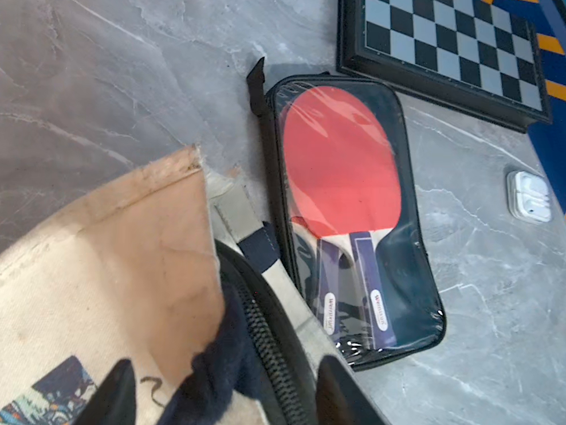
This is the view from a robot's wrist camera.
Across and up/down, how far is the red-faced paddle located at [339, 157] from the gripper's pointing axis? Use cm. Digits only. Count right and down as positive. +11.7, +9.5
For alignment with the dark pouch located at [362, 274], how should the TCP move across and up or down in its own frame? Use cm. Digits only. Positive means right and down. +13.6, +18.9
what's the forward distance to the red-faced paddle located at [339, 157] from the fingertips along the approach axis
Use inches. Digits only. 12.0
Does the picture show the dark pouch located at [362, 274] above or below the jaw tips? above
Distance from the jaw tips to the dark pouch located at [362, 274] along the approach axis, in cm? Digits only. 24.1
